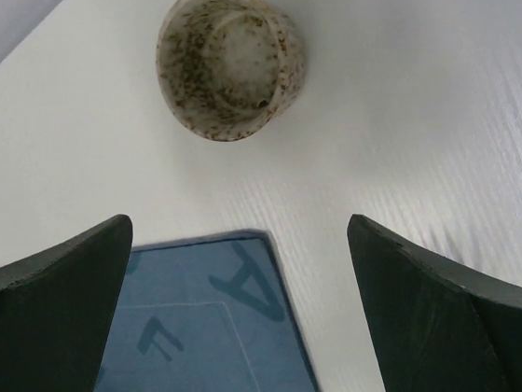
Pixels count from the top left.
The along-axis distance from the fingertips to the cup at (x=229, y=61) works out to 9.5 centimeters.
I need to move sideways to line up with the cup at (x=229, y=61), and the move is 0.6 centimeters to the left.
